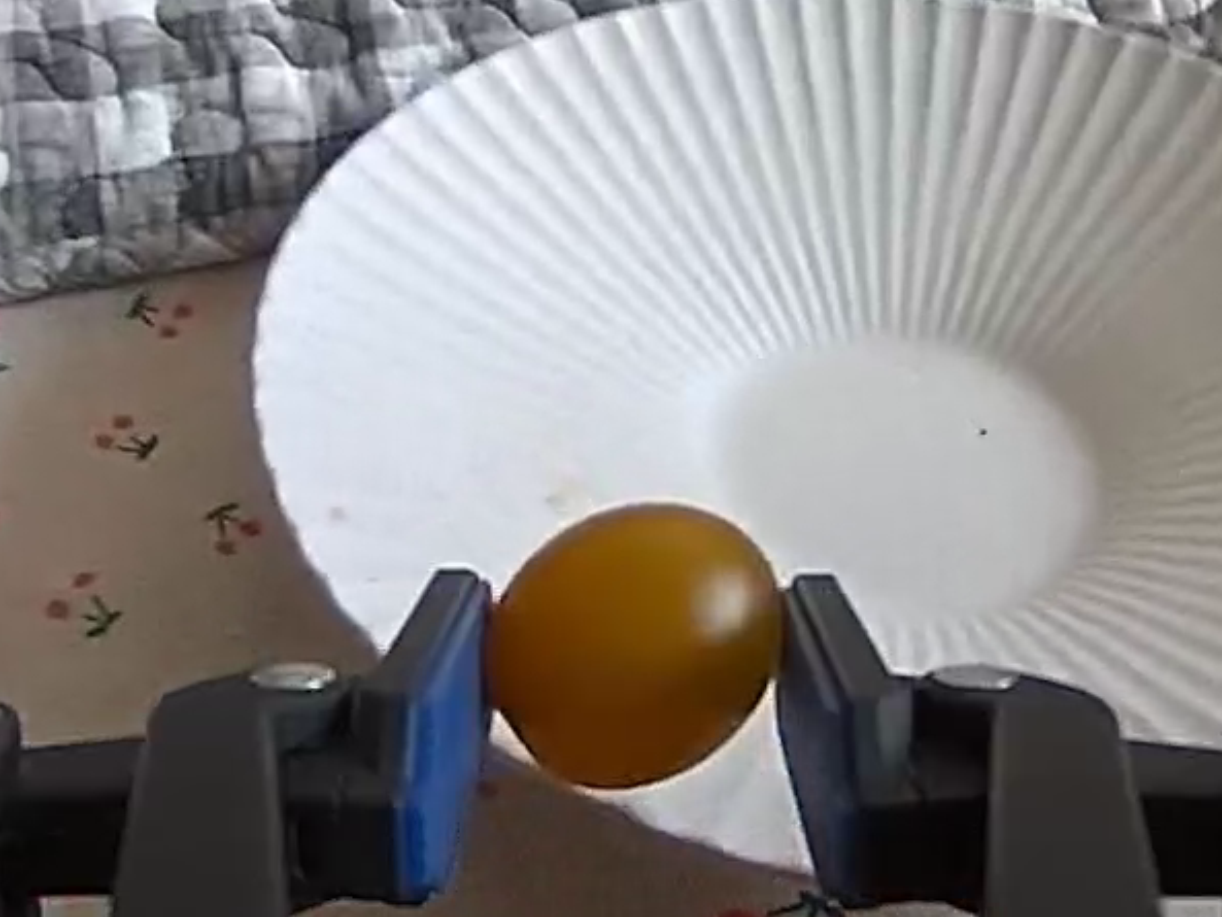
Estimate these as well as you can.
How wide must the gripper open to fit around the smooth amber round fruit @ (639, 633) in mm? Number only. 29
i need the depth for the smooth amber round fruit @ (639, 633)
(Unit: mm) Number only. 138
